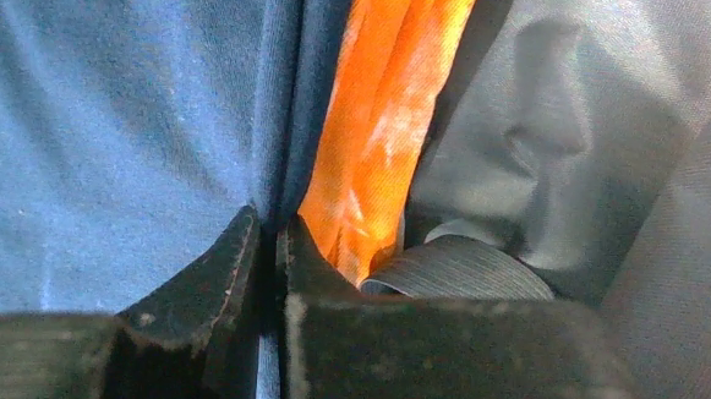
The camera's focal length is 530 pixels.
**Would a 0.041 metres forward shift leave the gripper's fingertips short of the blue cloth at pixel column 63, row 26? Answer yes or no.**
Yes.

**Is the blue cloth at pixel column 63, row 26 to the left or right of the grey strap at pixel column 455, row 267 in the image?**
left

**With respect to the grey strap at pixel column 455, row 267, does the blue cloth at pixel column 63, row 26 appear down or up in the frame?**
up

